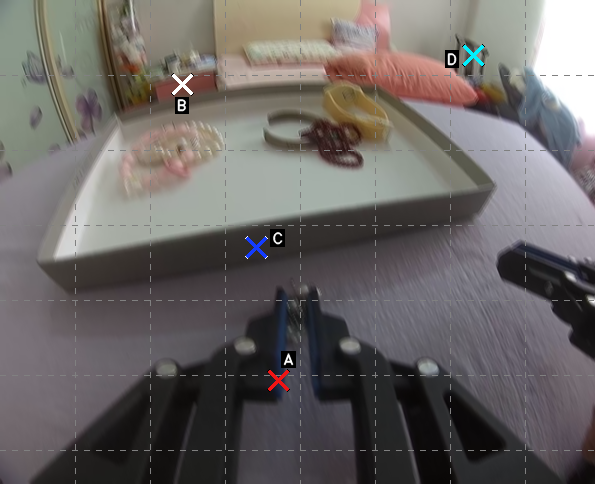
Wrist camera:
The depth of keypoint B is 1376 mm.
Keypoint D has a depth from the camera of 1484 mm.
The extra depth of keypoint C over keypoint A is 63 mm.
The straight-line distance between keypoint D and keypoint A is 2865 mm.
